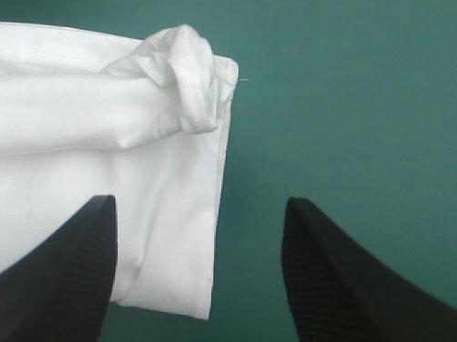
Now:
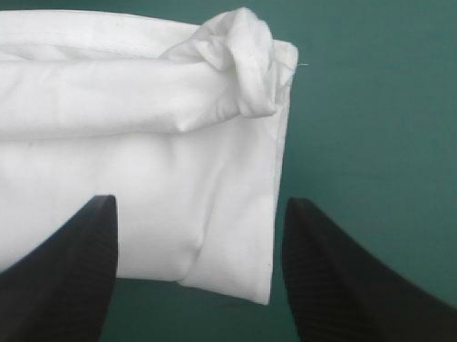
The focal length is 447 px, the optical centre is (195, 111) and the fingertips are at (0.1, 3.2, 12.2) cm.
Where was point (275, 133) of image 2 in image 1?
[216, 147]
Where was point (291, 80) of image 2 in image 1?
[232, 96]
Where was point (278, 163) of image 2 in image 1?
[219, 177]
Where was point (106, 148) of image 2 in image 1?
[42, 167]
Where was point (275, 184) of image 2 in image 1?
[216, 198]
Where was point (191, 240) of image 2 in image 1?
[132, 257]
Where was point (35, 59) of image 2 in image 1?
out of view
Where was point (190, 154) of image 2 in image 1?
[131, 170]
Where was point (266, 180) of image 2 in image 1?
[207, 194]
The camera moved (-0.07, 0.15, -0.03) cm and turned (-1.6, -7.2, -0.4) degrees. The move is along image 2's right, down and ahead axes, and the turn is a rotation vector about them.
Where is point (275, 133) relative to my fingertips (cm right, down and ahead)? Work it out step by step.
In image 1: (216, 147)
Lens distortion: small
With the camera's turn undone = (216, 147) rotated by (1.6, 7.2, 0.4) degrees = (273, 135)
Parallax in x = 273 - 275 = -2 px, too small to triangulate
Estimated depth ≈ 24.2 cm
Right of the camera = (x - centre x) * depth / focal length = (275 - 195) * 24.2 / 447 = 4.3 cm
Down from the camera = (y - centre y) * depth / focal length = (133 - 111) * 24.2 / 447 = 1.2 cm
Offset = (right, down, depth) - fingertips = (4.3, 1.2, 24.2) - (0.1, 3.2, 12.2) = (4.2, -2.0, 12.0) cm
Between the fingers? no
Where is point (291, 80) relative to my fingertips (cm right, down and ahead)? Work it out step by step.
In image 1: (232, 96)
Lens distortion: small
With the camera's turn undone = (232, 96) rotated by (1.6, 7.2, 0.4) degrees = (290, 84)
Parallax in y = 84 - 80 = 4 px, too small to triangulate
Estimated depth ≈ 25.1 cm
Right of the camera = (x - centre x) * depth / focal length = (291 - 195) * 25.1 / 447 = 5.4 cm
Down from the camera = (y - centre y) * depth / focal length = (80 - 111) * 25.1 / 447 = -1.7 cm
Offset = (right, down, depth) - fingertips = (5.4, -1.7, 25.1) - (0.1, 3.2, 12.2) = (5.3, -4.9, 12.9) cm
Between the fingers? no
